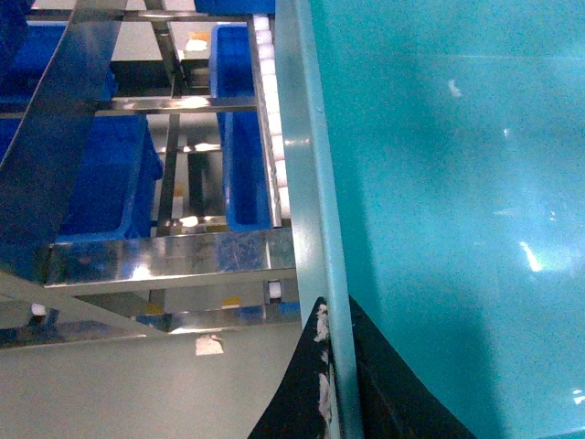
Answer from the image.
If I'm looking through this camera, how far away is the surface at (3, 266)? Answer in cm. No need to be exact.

25 cm.

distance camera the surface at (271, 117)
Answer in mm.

415 mm.

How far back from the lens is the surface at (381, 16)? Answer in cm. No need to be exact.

20 cm.

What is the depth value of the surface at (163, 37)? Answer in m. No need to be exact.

0.89 m.

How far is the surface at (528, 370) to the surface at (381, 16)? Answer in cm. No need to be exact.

20 cm.

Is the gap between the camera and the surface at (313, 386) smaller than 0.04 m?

No.

